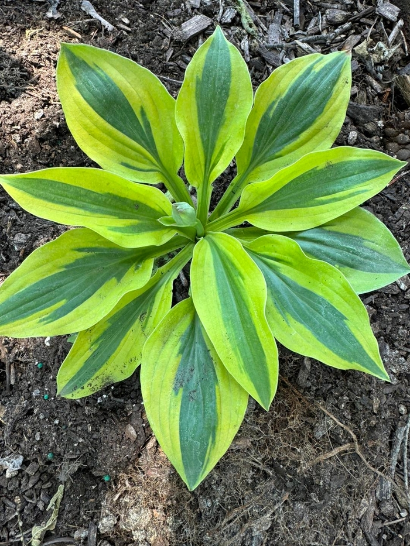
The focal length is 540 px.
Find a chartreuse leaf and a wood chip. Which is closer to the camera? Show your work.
Chartreuse leaf: at (212, 113), depth ≈ 29.7 cm
Wood chip: at (191, 28), depth ≈ 37.3 cm
Compare the depths: 29.7 < 37.3
Closer: chartreuse leaf
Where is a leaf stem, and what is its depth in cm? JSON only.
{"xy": [230, 195], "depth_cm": 33.2}
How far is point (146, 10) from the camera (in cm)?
37.4
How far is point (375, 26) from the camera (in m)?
0.38
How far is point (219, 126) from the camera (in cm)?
30.0
